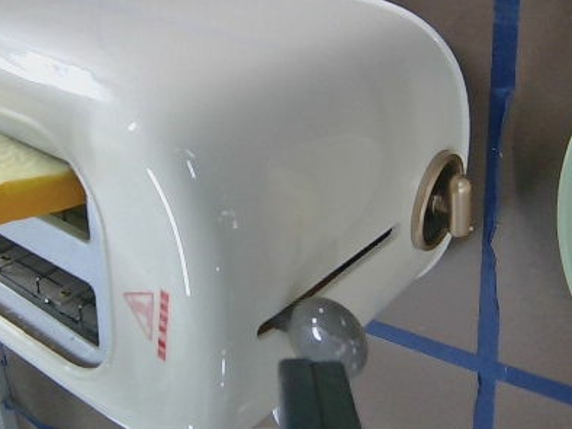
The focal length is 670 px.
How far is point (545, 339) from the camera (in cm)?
29.9
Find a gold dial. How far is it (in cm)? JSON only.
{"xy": [443, 205], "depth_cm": 25.9}
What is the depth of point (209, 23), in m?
0.239
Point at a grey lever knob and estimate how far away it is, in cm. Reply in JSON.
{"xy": [324, 335], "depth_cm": 18.2}
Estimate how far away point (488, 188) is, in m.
0.293
